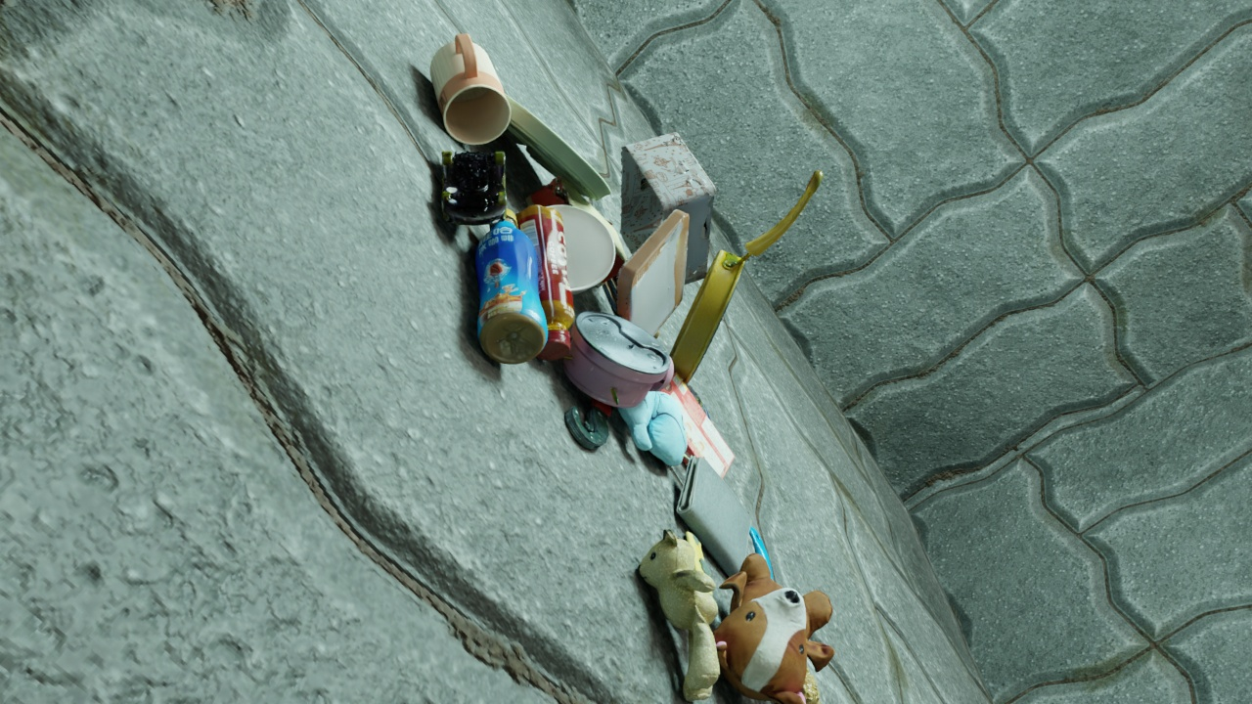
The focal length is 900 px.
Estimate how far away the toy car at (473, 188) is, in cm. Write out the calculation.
Edge pixels: (473, 151), (473, 225)
Physical size ≈ 7.9 cm
Apparent size = 225 - 151 = 74 px
Depth = focal length × physical size / apparent size = 900 × 7.9 / 74 = 96.1 cm
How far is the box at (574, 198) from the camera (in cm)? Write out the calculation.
Edge pixels: (544, 185), (622, 265)
Physical size ≈ 15.7 cm
Apparent size = √((622 - 544)² + (265 - 185)²) = 112 px
Depth = focal length × physical size / apparent size = 900 × 15.7 / 112 = 126.2 cm
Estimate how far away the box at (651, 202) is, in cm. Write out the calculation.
Edge pixels: (685, 144), (685, 282)
Physical size ≈ 17.8 cm
Apparent size = 282 - 144 = 138 px
Depth = focal length × physical size / apparent size = 900 × 17.8 / 138 = 116.1 cm
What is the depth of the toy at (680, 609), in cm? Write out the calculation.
Edge pixels: (662, 532), (716, 682)
Physical size ≈ 15.1 cm
Apparent size = √((716 - 662)² + (682 - 532)²) = 159 px
Depth = focal length × physical size / apparent size = 900 × 15.1 / 159 = 85.5 cm
